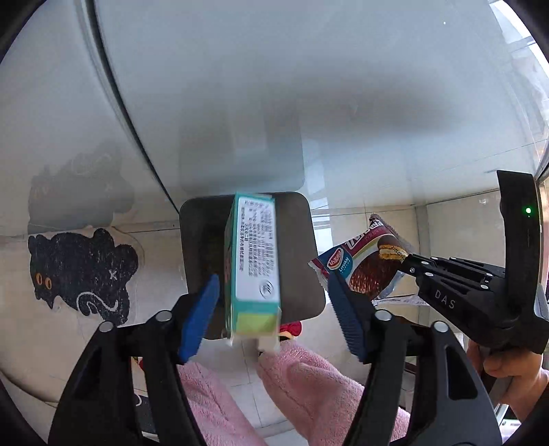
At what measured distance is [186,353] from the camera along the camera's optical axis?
0.064m

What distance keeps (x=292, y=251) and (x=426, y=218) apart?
1.027 m

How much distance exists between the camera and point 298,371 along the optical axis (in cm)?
45.7

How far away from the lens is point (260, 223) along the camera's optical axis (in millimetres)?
188

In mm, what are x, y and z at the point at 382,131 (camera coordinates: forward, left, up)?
(133, -80, 67)

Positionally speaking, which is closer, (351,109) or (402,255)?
(351,109)

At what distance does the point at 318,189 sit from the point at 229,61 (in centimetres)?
30.0

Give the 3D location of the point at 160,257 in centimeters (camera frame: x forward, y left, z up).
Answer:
(56.4, 34.4, -11.0)

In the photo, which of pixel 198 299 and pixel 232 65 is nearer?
pixel 232 65

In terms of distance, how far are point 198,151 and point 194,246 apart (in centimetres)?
16.1

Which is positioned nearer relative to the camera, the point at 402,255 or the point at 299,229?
the point at 402,255

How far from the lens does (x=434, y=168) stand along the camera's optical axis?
0.242 metres

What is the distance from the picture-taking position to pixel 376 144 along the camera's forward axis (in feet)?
0.523

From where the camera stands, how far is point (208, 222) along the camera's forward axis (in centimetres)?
28.5

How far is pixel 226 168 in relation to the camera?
19.2 cm

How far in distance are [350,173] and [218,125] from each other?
198 mm

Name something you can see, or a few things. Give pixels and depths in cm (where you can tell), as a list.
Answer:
- black cat sticker (82,274)
- wrapper (363,264): 17.1 cm
- dark square bin (294,247): 31.1 cm
- teal carton (254,268)

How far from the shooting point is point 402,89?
7.9cm
